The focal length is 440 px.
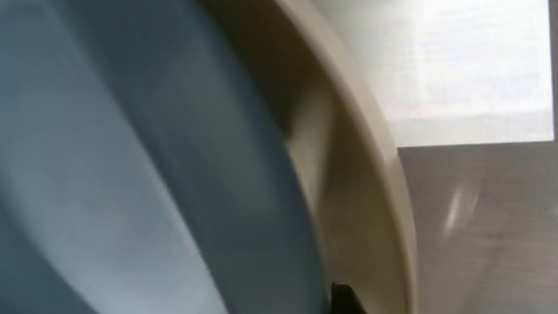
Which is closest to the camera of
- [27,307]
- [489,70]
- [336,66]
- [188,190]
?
[188,190]

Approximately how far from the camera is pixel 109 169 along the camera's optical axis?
14.1cm

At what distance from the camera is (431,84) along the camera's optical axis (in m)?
0.126

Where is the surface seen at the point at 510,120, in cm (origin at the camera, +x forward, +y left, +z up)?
(11.9, -6.4, 1.0)

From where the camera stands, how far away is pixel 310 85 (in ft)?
0.465

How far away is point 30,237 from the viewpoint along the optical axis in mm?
162

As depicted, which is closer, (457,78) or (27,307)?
(457,78)

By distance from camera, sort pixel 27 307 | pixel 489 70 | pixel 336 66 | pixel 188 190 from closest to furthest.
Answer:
pixel 188 190
pixel 489 70
pixel 336 66
pixel 27 307

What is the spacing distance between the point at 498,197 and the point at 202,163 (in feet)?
0.317

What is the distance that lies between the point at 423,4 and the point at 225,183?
82 mm

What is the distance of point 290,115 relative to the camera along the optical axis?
0.473ft

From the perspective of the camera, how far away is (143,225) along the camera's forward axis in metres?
0.143

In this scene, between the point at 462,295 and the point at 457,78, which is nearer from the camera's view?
the point at 457,78

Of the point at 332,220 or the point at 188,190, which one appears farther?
the point at 332,220

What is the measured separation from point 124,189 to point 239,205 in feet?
0.265

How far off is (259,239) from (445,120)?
0.261 feet

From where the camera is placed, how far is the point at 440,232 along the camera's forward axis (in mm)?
141

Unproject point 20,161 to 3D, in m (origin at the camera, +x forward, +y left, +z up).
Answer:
(0.153, 0.089, -0.001)

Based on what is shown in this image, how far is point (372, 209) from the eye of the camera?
147 mm

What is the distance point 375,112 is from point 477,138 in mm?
31

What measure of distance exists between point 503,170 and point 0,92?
162 millimetres

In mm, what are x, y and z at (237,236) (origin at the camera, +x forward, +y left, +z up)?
(71, 7, -13)

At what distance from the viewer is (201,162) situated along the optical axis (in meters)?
0.071
